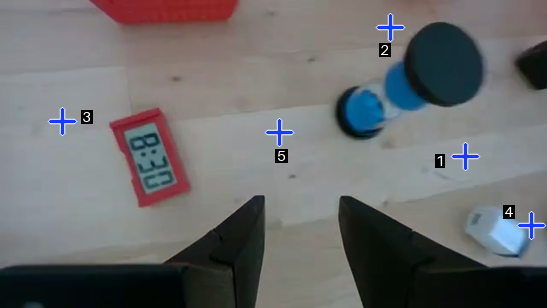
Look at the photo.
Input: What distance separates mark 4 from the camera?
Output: 0.266 m
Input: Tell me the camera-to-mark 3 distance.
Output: 0.191 m
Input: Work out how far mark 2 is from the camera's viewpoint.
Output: 0.261 m
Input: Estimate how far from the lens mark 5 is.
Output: 0.224 m
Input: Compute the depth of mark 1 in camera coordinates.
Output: 0.260 m
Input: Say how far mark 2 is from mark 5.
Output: 0.151 m
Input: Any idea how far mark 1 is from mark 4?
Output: 0.095 m
